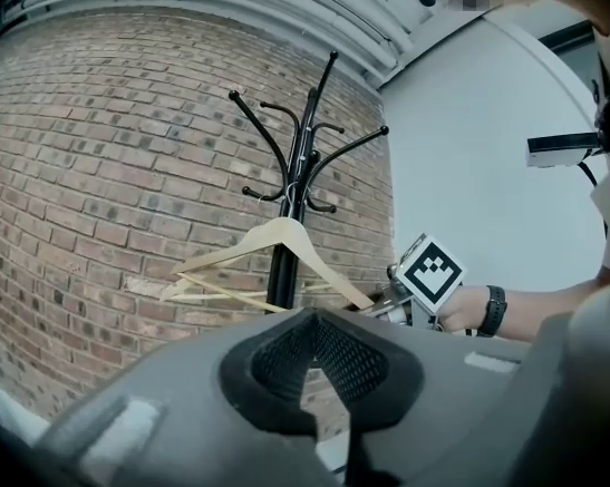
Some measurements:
From this vantage point, how far off is the rack near 288,270 in inches?
Answer:
12.0 in.
which is nearer, the spot at pixel 243,182 or the spot at pixel 358,184
Answer:
The spot at pixel 243,182.
depth from camera for the spot at pixel 239,200
Give it in inches.
Answer:
18.9 in.
Which of these two is further from the camera: the spot at pixel 216,274, the spot at pixel 400,204?
Answer:
The spot at pixel 400,204.
